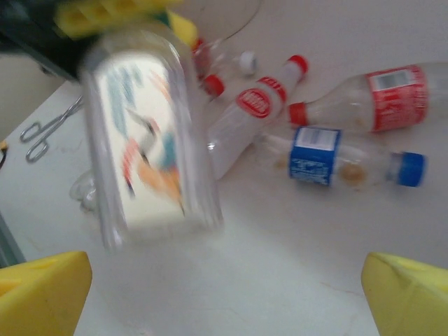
Operator: Determine whether the blue bottle at <329, 164> is within 11 cm of the end-effector fingertips. Write 1 for yes and 0 for no.
Robot: 0
